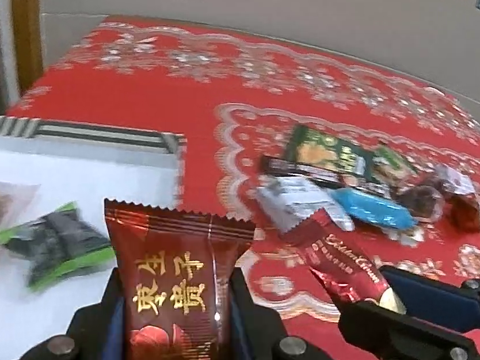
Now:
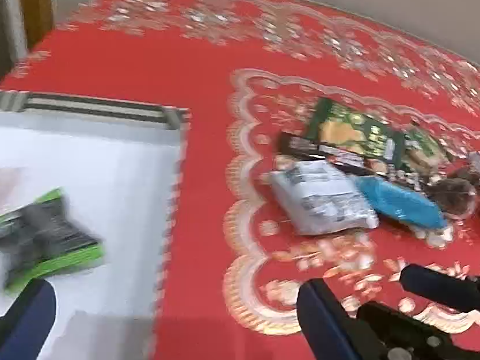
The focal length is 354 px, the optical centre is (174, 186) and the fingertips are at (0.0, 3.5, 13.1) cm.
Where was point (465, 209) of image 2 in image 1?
[431, 211]
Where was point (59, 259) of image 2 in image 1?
[79, 259]
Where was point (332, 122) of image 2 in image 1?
[307, 145]
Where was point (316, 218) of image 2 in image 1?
[298, 222]
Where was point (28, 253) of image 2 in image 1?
[53, 252]
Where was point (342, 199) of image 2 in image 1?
[320, 206]
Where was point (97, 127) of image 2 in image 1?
[103, 151]
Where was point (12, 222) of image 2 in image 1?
[37, 226]
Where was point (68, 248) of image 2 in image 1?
[89, 249]
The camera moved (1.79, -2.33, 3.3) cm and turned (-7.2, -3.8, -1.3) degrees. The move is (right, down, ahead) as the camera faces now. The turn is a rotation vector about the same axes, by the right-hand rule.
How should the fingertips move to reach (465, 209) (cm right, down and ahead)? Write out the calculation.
Same point in image 1: (431, 211)
Lens distortion: significant, but it mostly cancels in the depth
With the camera's turn undone = (431, 211) rotated by (7.2, 3.8, 1.3) degrees = (468, 173)
Parallax in y = 173 - 209 = -36 px
Pixels from centre = 173 - 186 = -13 px
Depth = (focal length × move down - pixels from centre × move ahead) / parallax = (354 × (-2.33) - (-13) × 3.3) / (-36) = (-824.82 - (-42.9)) / (-36) = -781.92 / (-36) = 21.7 cm
Right of the camera ≈ 23.8 cm
Down from the camera ≈ 1.9 cm
From the fingertips = (right, down, depth) - fingertips = (23.8, 1.9, 21.7) - (0.0, 3.5, 13.1) = (23.8, -1.6, 8.6) cm
Between the fingers? no
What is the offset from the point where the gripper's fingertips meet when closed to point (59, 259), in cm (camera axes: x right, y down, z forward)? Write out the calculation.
Same point in image 1: (79, 259)
Lens distortion: small
With the camera's turn undone = (79, 259) rotated by (7.2, 3.8, 1.3) degrees = (104, 211)
Parallax in y = 211 - 259 = -48 px
Pixels from centre = 211 - 186 = 25 px
Depth = (focal length × move down - pixels from centre × move ahead) / parallax = (354 × (-2.33) - 25 × 3.3) / (-48) = (-824.82 - 82.5) / (-48) = -907.32 / (-48) = 18.9 cm
Right of the camera ≈ -6.5 cm
Down from the camera ≈ 4.1 cm
From the fingertips = (right, down, depth) - fingertips = (-6.5, 4.1, 18.9) - (0.0, 3.5, 13.1) = (-6.5, 0.6, 5.8) cm
Between the fingers? no
